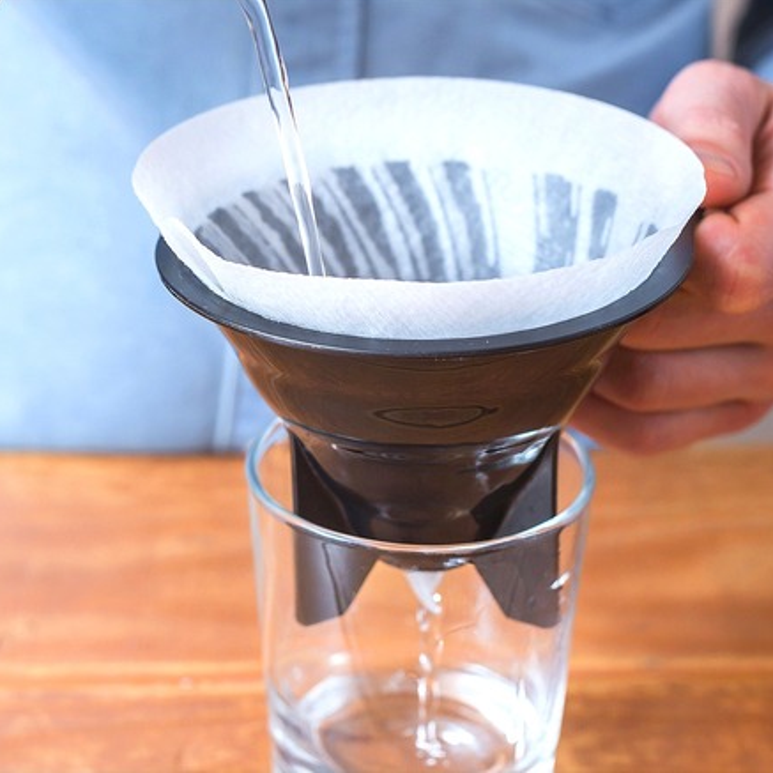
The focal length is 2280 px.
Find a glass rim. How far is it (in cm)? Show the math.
Location: (413, 549)
Edges: (253, 496), (582, 510)
Apparent size = √((582 − 253)² + (510 − 496)²) = 329 px
True size ≈ 7.8 cm
Depth = focal length × true size ÷ apparent size = 2280 × 7.8 ÷ 329 = 54.1 cm
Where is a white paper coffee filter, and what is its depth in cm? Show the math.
Location: (425, 206)
Edges: (149, 206), (696, 206)
Apparent size = 696 − 149 = 547 px
True size ≈ 13.0 cm
Depth = focal length × true size ÷ apparent size = 2280 × 13.0 ÷ 547 = 54.2 cm
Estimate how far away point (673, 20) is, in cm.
79.3
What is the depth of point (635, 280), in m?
0.487
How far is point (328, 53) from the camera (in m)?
0.735
